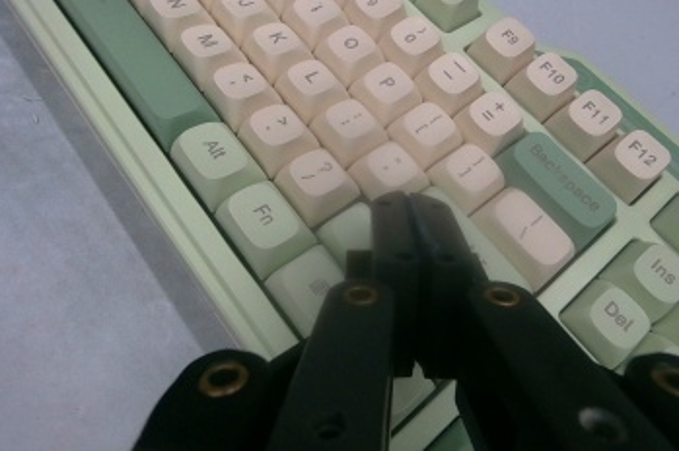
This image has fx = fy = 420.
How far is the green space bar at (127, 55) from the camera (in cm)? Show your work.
Actual size ≈ 1.7 cm
Edges: (107, 70), (154, 36)
Size in the image = √((154 − 107)² + (70 − 36)²) = 58 px
Distance = focal length × actual size ÷ size in the image = 420 × 1.7 ÷ 58 = 12.3 cm
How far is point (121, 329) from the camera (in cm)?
11.5
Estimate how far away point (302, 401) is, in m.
0.051
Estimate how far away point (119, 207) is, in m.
0.130
